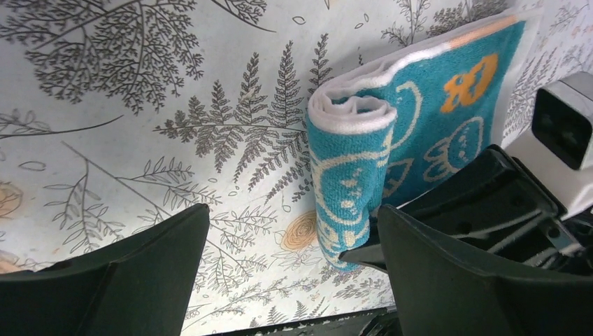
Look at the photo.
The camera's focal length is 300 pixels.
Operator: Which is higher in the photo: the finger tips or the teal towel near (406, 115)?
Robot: In the photo, the teal towel near (406, 115) appears higher than the finger tips.
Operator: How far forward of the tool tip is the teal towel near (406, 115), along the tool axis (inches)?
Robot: Estimated 2.9 inches.
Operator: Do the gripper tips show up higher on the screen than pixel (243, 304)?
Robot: Yes.
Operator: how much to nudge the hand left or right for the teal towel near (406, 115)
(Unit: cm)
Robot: About 7.3 centimetres right.
